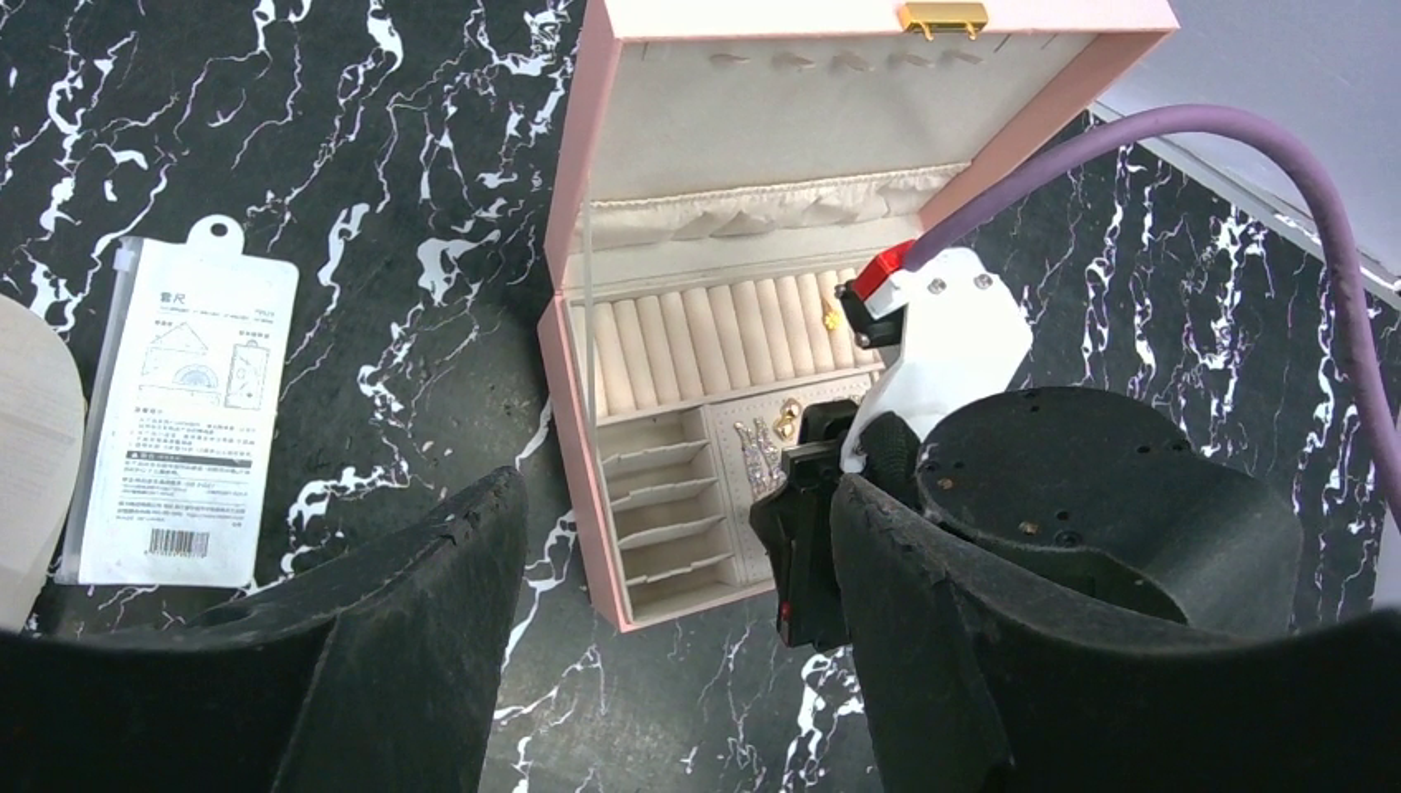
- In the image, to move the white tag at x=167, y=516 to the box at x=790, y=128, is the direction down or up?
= up
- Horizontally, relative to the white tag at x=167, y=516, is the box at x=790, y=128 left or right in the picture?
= right
